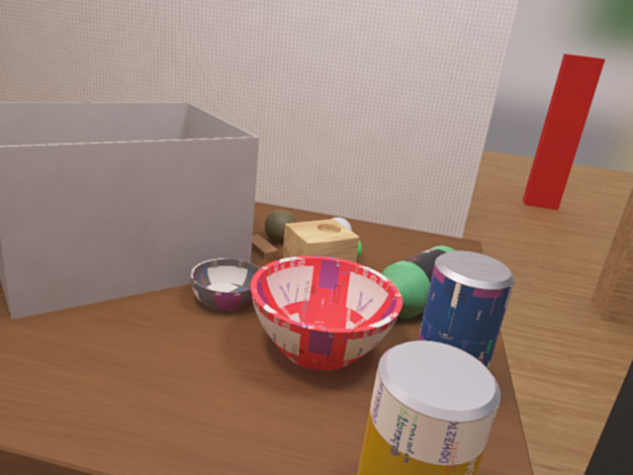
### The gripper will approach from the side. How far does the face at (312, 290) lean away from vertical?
Around 29°.

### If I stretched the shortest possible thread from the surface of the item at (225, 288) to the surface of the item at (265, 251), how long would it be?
Around 3 inches.

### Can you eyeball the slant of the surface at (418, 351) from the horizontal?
Around 0°.

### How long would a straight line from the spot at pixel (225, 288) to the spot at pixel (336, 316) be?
Around 5 inches.

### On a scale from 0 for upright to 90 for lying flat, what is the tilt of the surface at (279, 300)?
Around 30°.

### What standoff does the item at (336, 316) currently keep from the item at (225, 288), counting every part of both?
Around 1 inch.

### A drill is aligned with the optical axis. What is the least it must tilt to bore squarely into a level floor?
Around 67°.

